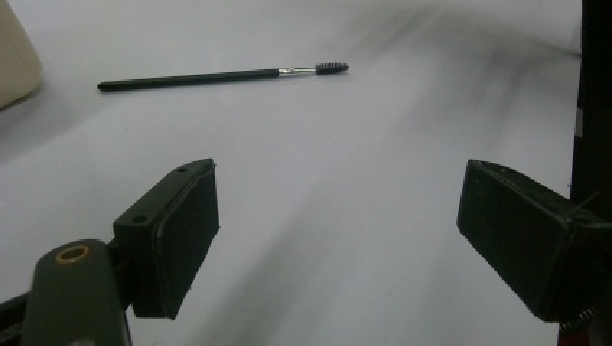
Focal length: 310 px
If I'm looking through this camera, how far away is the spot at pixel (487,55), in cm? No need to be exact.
31 centimetres

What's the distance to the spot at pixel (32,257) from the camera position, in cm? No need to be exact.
13 centimetres

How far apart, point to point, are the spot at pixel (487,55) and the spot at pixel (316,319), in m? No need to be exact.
0.30 metres

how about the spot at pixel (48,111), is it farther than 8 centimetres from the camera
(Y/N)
Y

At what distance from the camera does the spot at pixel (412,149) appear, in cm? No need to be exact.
21 centimetres

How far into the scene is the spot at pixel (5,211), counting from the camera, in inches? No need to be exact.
6 inches

